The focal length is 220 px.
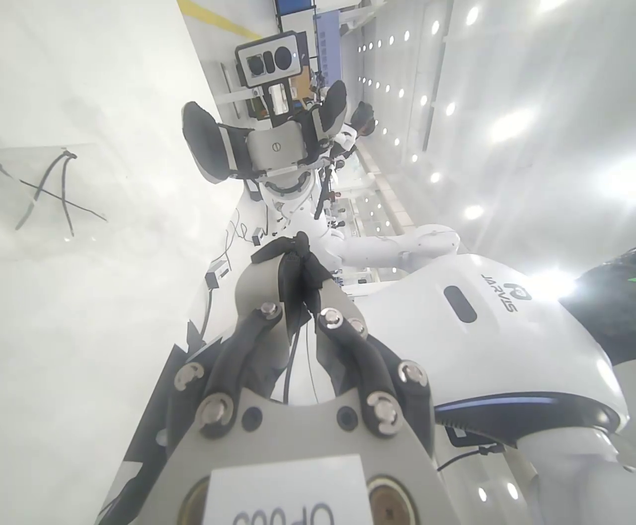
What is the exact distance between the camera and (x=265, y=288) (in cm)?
10.4

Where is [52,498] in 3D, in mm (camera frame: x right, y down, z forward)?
(-233, 219, 204)

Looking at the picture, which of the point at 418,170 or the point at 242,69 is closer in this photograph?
the point at 242,69

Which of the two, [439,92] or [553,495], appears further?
[439,92]

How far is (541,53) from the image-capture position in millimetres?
3014

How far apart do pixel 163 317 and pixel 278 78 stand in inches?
14.73

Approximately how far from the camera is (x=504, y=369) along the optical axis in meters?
0.291

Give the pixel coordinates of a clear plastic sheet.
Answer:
(30,239)

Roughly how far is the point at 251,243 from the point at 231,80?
1679 mm

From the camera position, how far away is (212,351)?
0.083m

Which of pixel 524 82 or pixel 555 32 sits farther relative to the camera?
pixel 524 82

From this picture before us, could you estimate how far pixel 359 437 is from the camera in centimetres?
5.4

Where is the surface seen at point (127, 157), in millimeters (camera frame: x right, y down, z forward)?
(-266, -154, 331)

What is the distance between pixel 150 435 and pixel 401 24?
7703mm

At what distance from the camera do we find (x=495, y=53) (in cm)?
353.8

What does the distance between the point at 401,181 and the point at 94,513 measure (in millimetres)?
6733

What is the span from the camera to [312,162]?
0.756ft

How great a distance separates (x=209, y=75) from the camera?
1.890 metres
